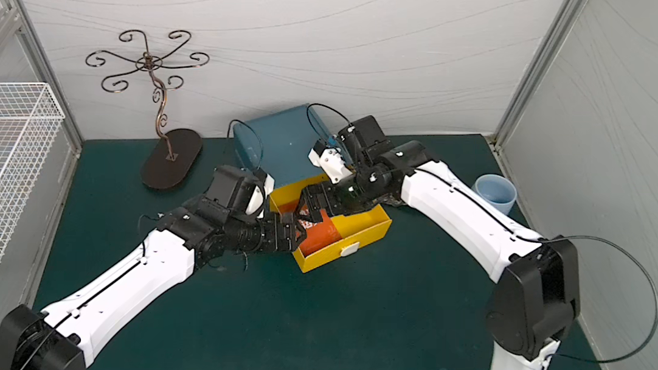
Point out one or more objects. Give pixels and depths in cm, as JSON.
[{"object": "brown metal jewelry stand", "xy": [174, 153], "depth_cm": 117.0}]
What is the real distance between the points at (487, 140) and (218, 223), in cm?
93.7
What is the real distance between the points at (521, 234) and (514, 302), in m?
0.080
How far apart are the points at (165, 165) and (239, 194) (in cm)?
57.4
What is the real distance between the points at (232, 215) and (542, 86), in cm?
89.8
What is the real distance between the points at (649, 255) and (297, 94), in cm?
80.2
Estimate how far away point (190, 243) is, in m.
0.561
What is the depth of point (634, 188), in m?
0.821
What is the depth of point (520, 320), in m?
0.498
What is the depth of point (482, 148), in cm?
124.1
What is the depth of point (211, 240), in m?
0.589
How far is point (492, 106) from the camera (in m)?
1.189
